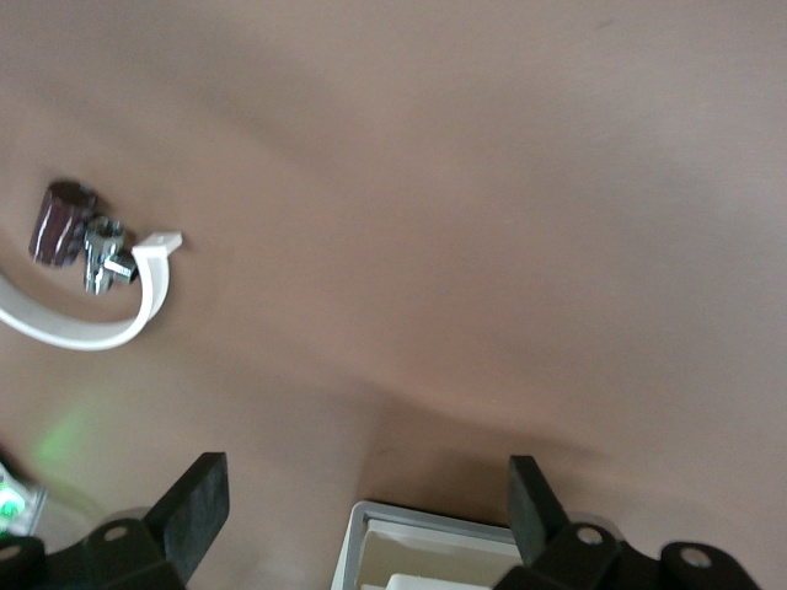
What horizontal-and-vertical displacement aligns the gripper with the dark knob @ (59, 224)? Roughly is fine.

9 inches left and 4 inches up

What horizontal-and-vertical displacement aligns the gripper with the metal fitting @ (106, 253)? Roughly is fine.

8 inches left and 3 inches up

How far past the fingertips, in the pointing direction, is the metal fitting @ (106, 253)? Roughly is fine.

about 7 inches

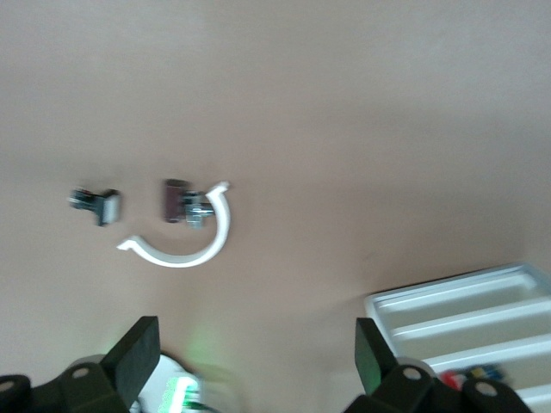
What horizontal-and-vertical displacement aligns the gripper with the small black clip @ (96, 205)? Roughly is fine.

10 inches left and 2 inches up

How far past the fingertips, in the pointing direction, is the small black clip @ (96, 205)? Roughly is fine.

about 13 inches

